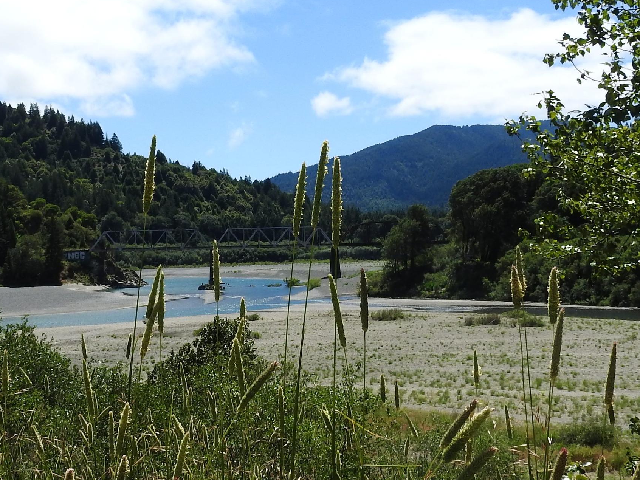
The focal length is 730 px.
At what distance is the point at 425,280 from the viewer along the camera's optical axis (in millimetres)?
75179

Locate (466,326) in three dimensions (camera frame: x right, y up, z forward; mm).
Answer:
(9409, -5664, 49107)

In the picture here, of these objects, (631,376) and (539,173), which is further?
(631,376)

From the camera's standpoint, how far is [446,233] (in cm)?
7478

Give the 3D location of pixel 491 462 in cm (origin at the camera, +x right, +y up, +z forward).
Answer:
(163, -216, 729)

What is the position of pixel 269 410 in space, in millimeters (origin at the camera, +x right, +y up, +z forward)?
(-685, -2189, 9377)

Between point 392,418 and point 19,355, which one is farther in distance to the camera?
point 19,355

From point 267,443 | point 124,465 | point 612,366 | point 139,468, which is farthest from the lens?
point 267,443

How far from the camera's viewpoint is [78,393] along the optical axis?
37.6ft

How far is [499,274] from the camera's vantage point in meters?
60.8

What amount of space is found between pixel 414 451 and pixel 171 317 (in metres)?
42.1

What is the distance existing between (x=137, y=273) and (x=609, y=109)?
528cm

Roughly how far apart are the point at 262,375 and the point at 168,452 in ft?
4.82

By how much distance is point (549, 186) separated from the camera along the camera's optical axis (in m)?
7.50

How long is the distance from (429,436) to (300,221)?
30.6 feet

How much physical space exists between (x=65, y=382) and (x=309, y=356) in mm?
21496

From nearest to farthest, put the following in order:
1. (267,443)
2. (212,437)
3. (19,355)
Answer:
(212,437), (267,443), (19,355)

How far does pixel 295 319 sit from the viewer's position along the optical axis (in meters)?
63.8

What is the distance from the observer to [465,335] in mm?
44171

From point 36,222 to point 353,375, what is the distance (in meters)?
72.7

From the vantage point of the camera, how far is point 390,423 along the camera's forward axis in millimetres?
10211

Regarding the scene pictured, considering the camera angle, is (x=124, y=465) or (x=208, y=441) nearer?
(x=124, y=465)

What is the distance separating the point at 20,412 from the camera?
587 cm
